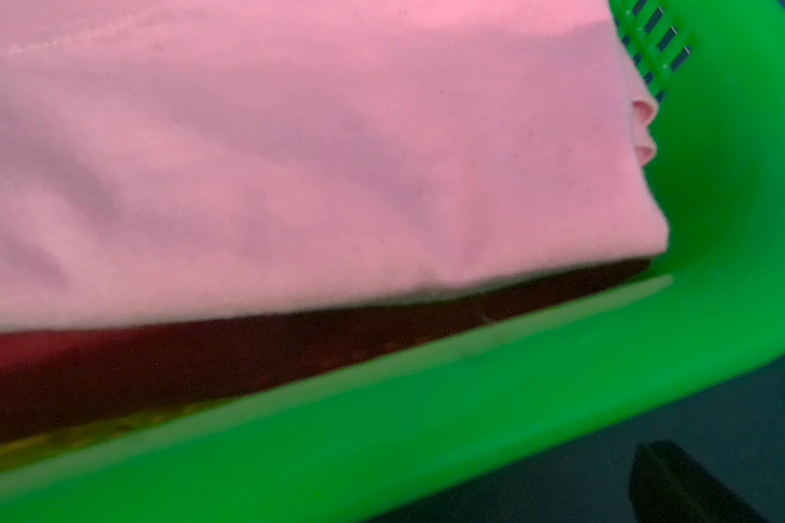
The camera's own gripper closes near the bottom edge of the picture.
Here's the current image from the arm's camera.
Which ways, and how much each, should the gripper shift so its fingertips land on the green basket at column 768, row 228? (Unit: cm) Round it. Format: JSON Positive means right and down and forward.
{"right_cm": 8, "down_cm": -4, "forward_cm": 2}
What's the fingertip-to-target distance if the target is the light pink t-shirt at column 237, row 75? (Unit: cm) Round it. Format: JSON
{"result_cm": 10}
